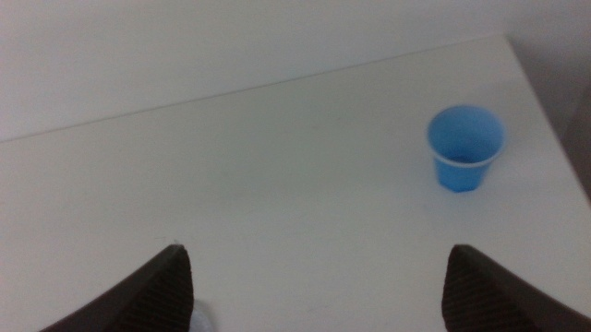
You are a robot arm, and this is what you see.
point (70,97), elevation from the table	0.068m
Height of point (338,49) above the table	0.037m
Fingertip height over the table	0.300m
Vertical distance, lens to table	0.414m
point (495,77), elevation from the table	0.000m
